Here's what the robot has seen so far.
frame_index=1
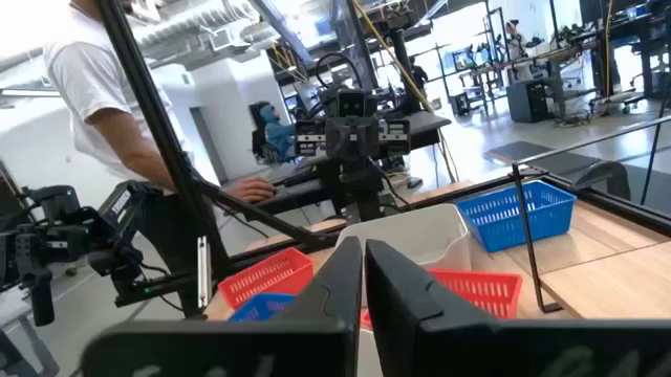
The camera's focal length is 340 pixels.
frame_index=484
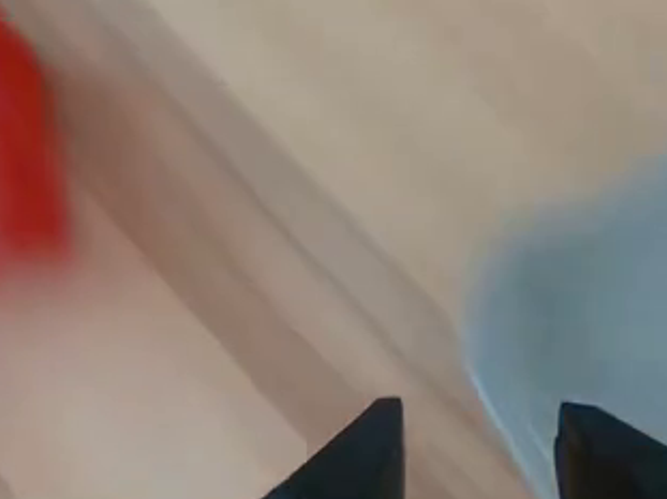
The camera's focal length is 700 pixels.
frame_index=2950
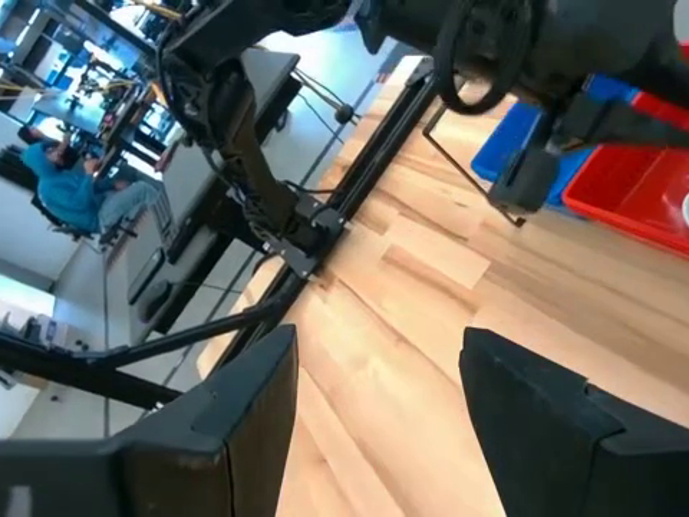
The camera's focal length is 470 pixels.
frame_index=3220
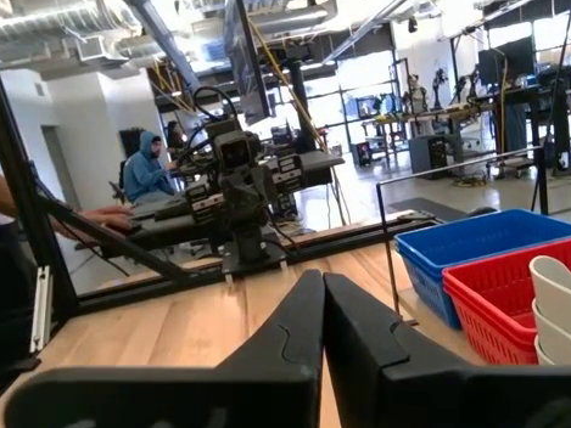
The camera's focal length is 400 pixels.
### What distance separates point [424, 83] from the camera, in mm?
~4969 millimetres

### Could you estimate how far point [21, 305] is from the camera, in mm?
~808 millimetres

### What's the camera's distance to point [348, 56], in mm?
~4897 millimetres

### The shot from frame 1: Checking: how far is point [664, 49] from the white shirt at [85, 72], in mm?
~4458 millimetres

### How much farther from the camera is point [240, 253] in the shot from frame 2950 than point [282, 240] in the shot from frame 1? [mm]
325 millimetres

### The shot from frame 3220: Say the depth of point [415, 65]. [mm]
~4926 millimetres

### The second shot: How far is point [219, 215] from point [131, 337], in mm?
~63 millimetres

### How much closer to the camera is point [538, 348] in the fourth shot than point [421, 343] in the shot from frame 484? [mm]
63 millimetres

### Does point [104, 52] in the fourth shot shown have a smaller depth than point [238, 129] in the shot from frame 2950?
no

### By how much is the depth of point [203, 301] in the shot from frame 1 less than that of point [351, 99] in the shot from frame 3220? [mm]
4259 millimetres

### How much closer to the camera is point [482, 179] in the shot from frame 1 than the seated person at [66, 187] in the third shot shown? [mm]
2976 millimetres

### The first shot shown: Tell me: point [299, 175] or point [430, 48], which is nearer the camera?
point [299, 175]

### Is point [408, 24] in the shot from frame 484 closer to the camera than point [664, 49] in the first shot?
yes

